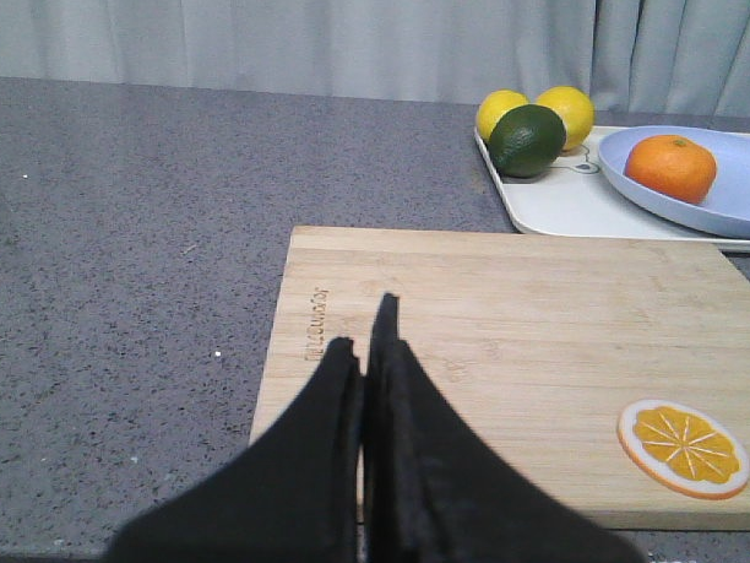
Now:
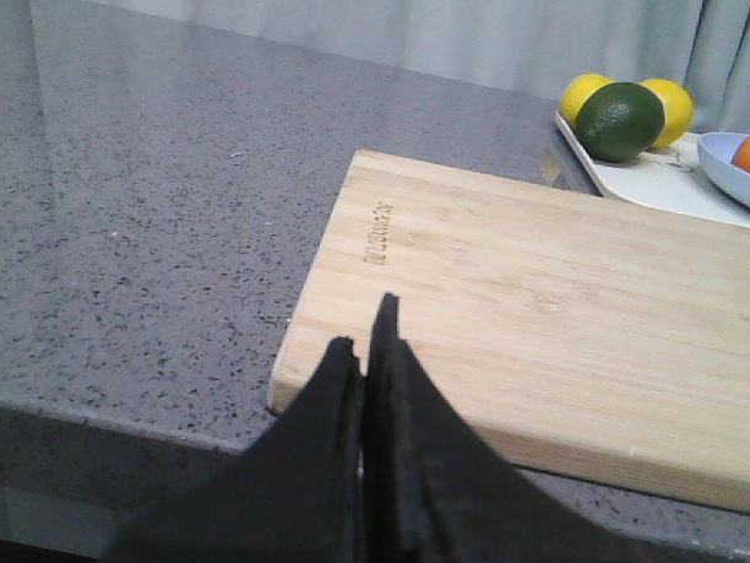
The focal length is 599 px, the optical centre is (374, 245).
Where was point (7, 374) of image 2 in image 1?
[40, 528]
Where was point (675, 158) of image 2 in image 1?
[585, 158]
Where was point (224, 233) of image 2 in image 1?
[188, 345]
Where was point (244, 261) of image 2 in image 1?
[208, 372]
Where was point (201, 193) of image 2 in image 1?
[163, 303]
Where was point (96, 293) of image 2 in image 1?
[93, 434]
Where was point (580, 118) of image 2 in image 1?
[491, 142]
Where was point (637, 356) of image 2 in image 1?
[525, 408]
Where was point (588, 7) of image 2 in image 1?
[494, 18]
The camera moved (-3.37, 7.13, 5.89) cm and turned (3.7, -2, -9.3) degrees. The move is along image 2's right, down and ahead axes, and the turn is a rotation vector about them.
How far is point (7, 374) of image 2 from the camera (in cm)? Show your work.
In image 1: (40, 528)
Lens distortion: small
With the camera's turn undone = (40, 528) rotated by (-3.7, 2, 9.3) degrees = (13, 513)
Shift in y = 513 - 374 = 139 px
Pixels from centre = 513 - 245 = 268 px
Depth = (focal length × move down - pixels from centre × move ahead) / shift = (599 × 7.13 - 268 × 5.89) / 139 = (4270.87 - 1578.52) / 139 = 2692.35 / 139 = 19.4 cm
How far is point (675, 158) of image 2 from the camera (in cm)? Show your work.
In image 1: (585, 158)
Lens distortion: small
With the camera's turn undone = (585, 158) rotated by (-3.7, 2, 9.3) degrees = (616, 233)
Shift in y = 233 - 158 = 75 px
Pixels from centre = 233 - 245 = -12 px
Depth = (focal length × move down - pixels from centre × move ahead) / shift = (599 × 7.13 - (-12) × 5.89) / 75 = (4270.87 - (-70.68)) / 75 = 4341.55 / 75 = 57.9 cm
